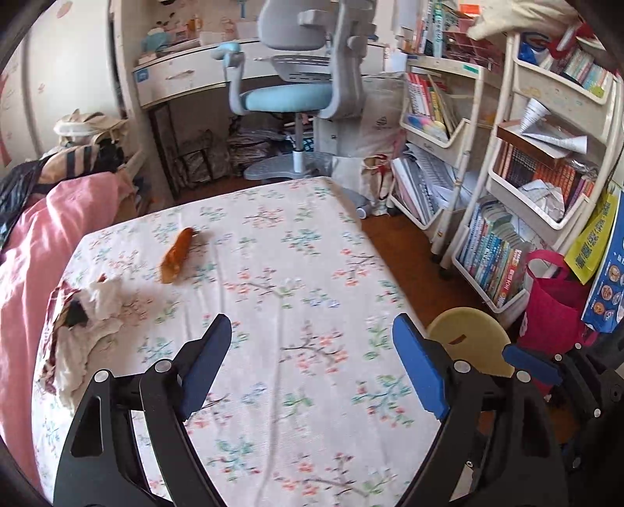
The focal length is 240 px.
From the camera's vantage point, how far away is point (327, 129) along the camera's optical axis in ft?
3.509

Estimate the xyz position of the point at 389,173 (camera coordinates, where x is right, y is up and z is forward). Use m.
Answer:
(0.311, 0.313, 0.868)

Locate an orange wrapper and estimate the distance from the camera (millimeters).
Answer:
[178, 256], 258 millimeters

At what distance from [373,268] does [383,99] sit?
2.445 feet

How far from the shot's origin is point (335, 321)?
21.6cm

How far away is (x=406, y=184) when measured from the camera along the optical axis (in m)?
0.807

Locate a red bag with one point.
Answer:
(550, 312)

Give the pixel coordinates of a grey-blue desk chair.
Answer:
(296,94)

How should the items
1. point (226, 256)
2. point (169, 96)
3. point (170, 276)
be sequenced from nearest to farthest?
point (170, 276)
point (226, 256)
point (169, 96)

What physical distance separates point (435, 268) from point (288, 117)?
4.288 feet

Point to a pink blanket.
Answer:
(31, 254)

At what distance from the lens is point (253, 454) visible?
0.129 m

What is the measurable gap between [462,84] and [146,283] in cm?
107.5

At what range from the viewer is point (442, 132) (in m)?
0.568

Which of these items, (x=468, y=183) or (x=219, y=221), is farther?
(x=468, y=183)

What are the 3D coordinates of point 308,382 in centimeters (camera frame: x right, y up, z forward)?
(-0.2, -10.5, 17.5)

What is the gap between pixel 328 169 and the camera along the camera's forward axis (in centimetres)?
93.5

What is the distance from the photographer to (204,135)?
1308mm

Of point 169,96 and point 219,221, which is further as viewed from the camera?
point 169,96

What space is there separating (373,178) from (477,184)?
442 mm

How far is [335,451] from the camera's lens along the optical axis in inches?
5.16

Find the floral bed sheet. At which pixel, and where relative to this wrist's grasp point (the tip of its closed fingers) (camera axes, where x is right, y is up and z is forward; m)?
[312,273], offset (0.003, 0.013, 0.128)
